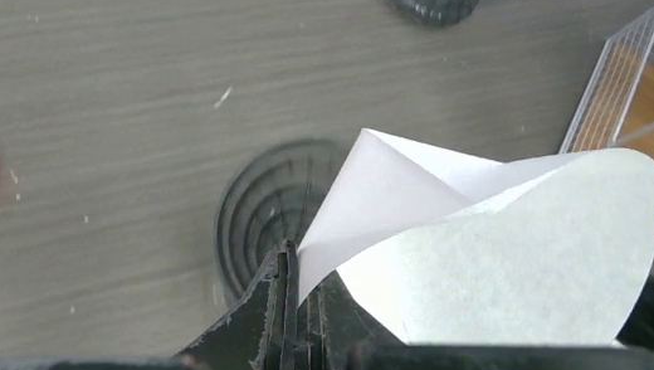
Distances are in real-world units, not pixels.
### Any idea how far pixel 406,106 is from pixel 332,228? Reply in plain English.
About 42.0 centimeters.

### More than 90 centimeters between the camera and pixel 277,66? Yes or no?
no

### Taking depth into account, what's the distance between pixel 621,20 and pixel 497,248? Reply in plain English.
Estimated: 62.8 centimeters.

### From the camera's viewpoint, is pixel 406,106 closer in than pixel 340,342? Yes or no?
no

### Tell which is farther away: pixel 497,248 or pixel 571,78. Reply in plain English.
That's pixel 571,78.

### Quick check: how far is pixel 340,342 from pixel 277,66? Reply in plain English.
My estimate is 46.4 centimeters.

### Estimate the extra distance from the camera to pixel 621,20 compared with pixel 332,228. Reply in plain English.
That's about 51.3 centimeters.

